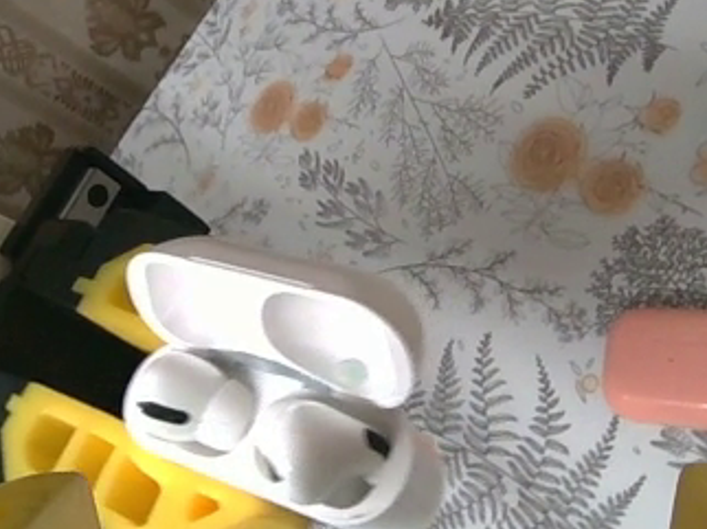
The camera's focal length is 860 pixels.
Q: If arms enter from the left and right edges of the photo and the nearer arm always does the grasp, should the left arm take the coral-pink pebble-like case located at (679, 367)?
A: no
B: yes
A: A: no
Q: If this photo were cut into a left photo and a right photo, which one, right or left, would the coral-pink pebble-like case located at (679, 367) mostly be missing from?
A: right
B: left
A: B: left
